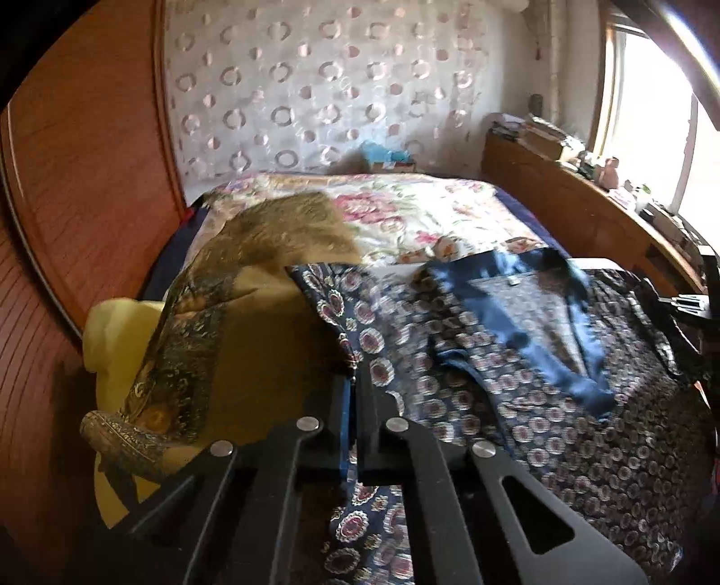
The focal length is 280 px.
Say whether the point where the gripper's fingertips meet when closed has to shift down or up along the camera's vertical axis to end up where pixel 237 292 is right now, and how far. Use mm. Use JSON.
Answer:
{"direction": "up", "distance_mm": 43}

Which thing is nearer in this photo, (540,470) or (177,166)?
(540,470)

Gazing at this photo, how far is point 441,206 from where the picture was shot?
1078mm

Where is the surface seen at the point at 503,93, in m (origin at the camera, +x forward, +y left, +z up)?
(1.501, -1.214, 1.666)

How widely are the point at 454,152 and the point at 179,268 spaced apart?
6.733ft

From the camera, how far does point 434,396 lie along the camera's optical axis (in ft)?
0.60

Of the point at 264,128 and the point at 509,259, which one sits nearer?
the point at 509,259

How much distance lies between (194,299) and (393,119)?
1.97 metres

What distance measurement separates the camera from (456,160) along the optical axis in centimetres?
189.9

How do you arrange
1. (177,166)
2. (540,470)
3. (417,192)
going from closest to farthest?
(540,470), (177,166), (417,192)

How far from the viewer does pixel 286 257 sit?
235 mm

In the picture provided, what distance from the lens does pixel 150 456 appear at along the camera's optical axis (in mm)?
95

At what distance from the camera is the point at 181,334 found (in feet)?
0.61

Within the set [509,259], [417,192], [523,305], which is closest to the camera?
[523,305]

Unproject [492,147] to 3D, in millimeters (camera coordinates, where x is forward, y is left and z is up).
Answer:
(1764, -1122, 1237)

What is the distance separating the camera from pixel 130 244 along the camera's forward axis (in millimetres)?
586

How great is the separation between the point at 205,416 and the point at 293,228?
188mm

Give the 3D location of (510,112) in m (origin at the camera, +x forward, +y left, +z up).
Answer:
(1.614, -1.313, 1.570)

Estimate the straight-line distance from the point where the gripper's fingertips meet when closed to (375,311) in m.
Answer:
0.07

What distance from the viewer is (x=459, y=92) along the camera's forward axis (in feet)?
4.91

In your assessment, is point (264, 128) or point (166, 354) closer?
point (166, 354)

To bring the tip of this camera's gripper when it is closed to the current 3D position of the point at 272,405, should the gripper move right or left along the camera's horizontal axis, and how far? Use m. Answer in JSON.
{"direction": "left", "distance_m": 0.042}

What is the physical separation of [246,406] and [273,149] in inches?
75.66

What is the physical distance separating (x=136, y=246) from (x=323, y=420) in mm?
837

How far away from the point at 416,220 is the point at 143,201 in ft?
3.08

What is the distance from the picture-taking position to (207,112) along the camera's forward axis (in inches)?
52.51

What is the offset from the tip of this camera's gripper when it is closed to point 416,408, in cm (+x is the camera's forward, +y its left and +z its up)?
(4.0, -4.2, -3.5)
